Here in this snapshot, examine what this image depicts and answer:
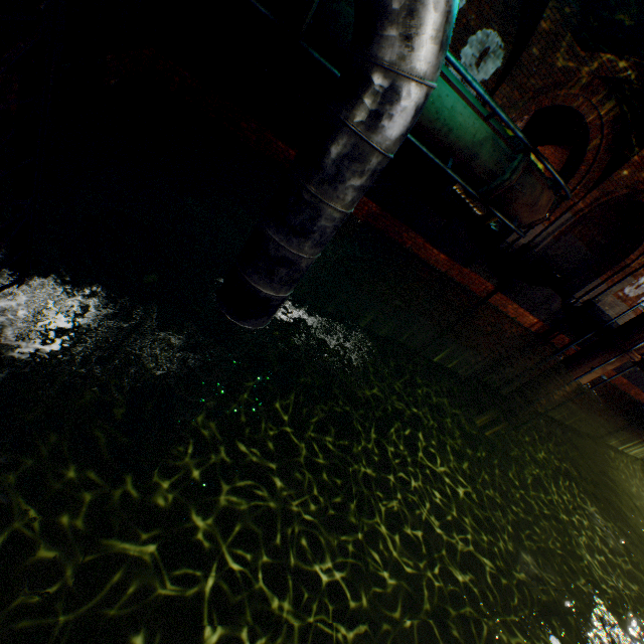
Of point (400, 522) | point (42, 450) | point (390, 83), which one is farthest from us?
point (400, 522)

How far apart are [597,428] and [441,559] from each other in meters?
16.1

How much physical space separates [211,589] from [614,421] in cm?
2188

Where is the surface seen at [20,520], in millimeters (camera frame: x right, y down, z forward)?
(-3875, 2556, 4141)

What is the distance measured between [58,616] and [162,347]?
4382 mm

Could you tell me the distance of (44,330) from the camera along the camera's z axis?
17.9 feet

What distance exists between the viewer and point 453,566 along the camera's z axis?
26.6 ft

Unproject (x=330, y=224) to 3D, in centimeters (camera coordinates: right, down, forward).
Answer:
(7, -80, 264)

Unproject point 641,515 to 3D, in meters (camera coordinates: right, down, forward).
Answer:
(17.16, 10.41, 17.30)

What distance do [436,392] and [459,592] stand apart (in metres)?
6.07

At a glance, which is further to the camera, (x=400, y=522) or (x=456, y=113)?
(x=400, y=522)

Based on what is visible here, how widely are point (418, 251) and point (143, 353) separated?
7.44 metres

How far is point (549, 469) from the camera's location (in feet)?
47.8

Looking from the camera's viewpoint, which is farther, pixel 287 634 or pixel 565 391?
pixel 565 391

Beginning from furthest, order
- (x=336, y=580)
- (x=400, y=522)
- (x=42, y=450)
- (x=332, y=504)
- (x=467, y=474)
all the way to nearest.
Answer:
(x=467, y=474), (x=400, y=522), (x=332, y=504), (x=336, y=580), (x=42, y=450)

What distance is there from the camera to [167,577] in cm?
479

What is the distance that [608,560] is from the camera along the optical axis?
12656mm

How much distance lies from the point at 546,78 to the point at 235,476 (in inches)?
467

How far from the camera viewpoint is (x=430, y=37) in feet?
6.13

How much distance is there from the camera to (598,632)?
30.1 feet

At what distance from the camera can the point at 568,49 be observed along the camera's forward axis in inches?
290

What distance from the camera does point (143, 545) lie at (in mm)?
4906

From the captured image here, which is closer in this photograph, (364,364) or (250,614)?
(250,614)
